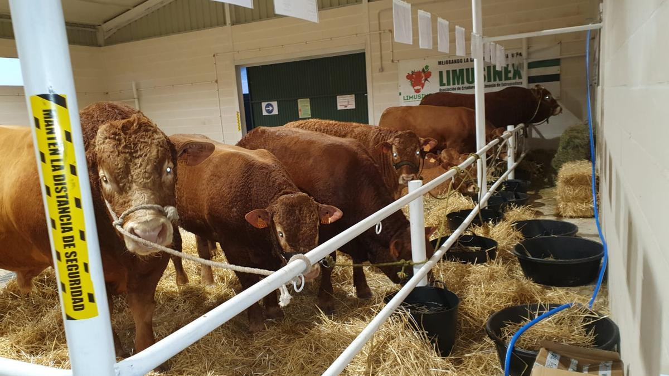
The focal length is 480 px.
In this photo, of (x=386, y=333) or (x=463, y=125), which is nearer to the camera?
(x=386, y=333)

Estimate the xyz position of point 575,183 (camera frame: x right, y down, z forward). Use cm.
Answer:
(274, -5, 546)

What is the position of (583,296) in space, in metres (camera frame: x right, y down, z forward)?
(1.75, 0.76, 3.37)

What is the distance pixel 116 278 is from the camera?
9.11 feet

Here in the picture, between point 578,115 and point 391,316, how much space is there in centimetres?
835

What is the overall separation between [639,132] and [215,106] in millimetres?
11916

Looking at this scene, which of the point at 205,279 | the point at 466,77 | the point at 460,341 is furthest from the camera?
the point at 466,77

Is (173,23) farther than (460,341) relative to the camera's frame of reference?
Yes

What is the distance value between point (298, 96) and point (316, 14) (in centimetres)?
990

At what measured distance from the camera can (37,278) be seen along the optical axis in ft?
13.4

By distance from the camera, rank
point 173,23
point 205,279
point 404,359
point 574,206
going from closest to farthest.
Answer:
1. point 404,359
2. point 205,279
3. point 574,206
4. point 173,23

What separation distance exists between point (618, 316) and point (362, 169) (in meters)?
1.98

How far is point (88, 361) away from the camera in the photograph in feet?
2.80

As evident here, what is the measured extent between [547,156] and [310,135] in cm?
640

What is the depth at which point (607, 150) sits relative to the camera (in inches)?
133

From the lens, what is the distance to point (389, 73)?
418 inches

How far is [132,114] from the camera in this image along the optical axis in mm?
2525

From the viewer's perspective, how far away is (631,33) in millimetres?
1863

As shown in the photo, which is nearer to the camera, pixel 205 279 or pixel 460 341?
pixel 460 341

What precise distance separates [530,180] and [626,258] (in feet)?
20.9

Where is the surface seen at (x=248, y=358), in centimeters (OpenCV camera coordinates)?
(-51, 101, 285)

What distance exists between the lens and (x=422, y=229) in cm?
278

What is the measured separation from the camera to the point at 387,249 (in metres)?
3.46
